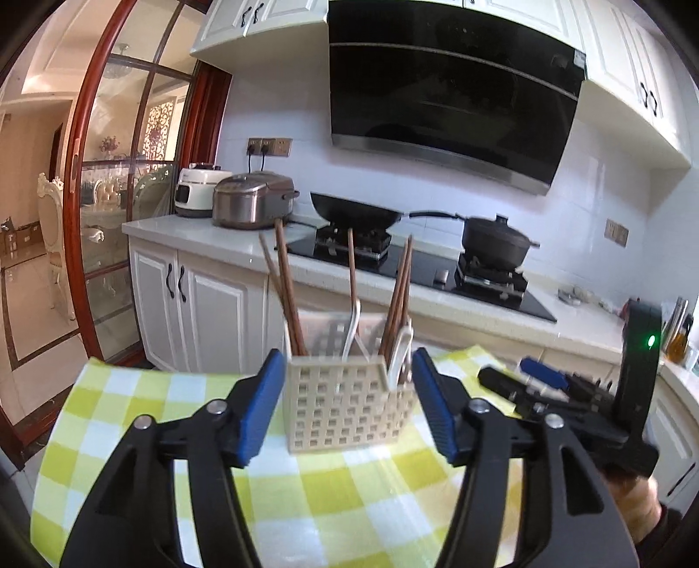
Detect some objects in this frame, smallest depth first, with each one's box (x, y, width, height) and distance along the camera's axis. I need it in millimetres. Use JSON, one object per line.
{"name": "white plastic utensil basket", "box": [283, 312, 134, 141], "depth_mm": 239}
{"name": "brown wooden chopstick", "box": [275, 219, 33, 137], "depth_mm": 255}
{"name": "brown wooden chopstick", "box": [259, 233, 39, 122], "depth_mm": 265}
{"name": "brown wooden chopstick", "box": [378, 246, 30, 118], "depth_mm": 305}
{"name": "black cooking pot", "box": [409, 211, 131, 60], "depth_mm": 678}
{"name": "black frying pan", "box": [311, 193, 92, 39], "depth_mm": 764}
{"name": "black gas stove", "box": [287, 226, 270, 96], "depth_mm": 797}
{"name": "silver rice cooker", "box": [212, 171, 87, 58], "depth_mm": 877}
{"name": "white rice cooker", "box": [175, 163, 57, 55], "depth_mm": 975}
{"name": "wall power socket", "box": [248, 138, 44, 19], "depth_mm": 1145}

